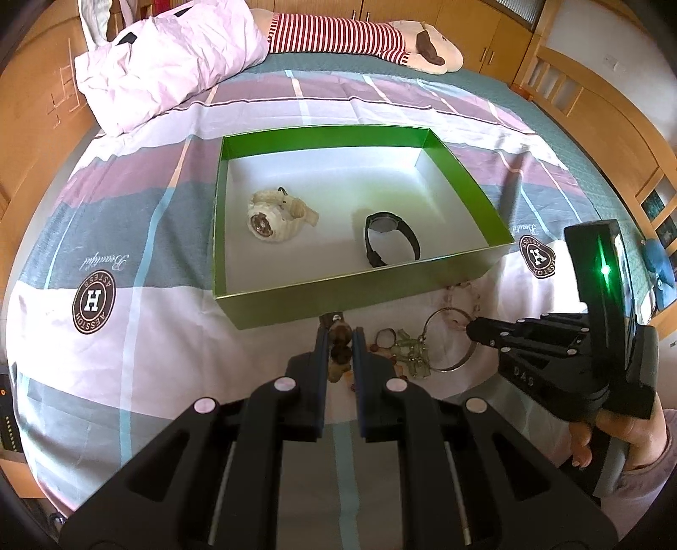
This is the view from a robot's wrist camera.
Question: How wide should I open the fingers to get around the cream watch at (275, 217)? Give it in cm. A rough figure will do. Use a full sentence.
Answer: The cream watch at (275, 217) is approximately 7 cm in width.

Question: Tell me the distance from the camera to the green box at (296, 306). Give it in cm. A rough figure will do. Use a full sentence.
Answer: From the viewpoint of this photo, the green box at (296, 306) is 20 cm away.

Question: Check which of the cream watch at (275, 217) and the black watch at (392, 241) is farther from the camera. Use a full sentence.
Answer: Between the cream watch at (275, 217) and the black watch at (392, 241), the object deeper in the scene is the black watch.

